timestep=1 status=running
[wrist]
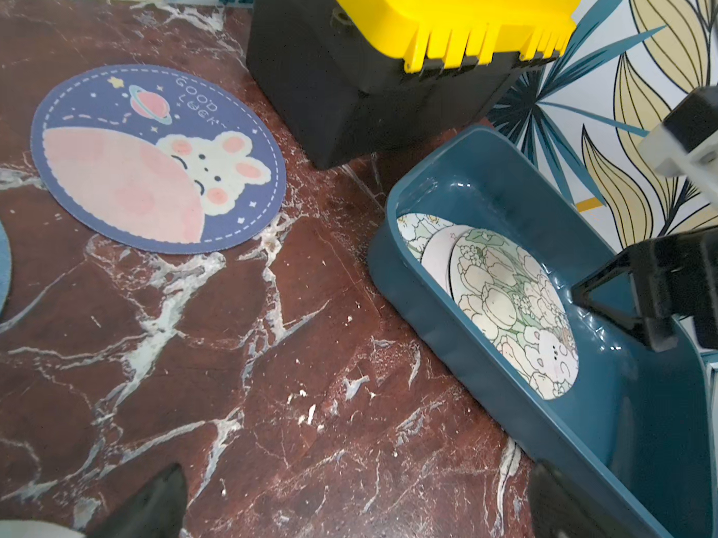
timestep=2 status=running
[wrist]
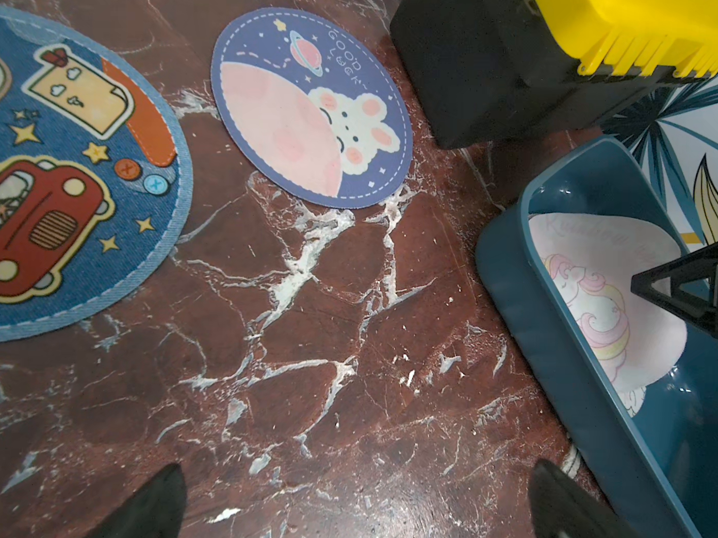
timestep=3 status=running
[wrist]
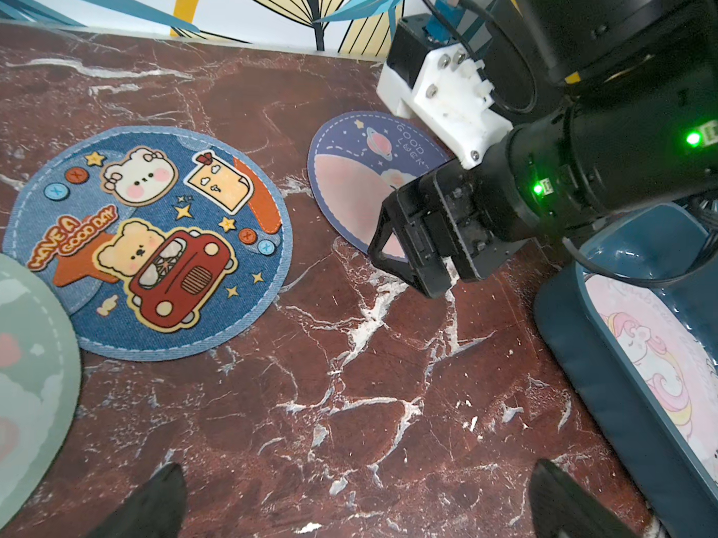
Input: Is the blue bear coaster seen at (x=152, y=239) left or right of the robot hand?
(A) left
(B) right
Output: A
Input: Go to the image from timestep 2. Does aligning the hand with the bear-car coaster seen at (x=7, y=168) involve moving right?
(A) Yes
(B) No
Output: B
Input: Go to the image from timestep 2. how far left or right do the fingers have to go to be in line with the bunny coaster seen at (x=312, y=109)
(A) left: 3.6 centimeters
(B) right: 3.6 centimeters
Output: A
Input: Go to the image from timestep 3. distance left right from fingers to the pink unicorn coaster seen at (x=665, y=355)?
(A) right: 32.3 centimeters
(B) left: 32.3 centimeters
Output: A
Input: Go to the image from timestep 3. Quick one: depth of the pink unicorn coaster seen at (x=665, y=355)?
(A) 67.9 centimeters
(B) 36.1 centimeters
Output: B
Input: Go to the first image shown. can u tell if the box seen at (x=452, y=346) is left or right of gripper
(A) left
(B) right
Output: B
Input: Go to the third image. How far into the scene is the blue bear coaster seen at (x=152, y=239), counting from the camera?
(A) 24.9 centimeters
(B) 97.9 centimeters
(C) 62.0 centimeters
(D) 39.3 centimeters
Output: A
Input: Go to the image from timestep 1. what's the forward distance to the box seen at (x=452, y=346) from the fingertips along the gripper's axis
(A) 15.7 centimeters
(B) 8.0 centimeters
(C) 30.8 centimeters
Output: A
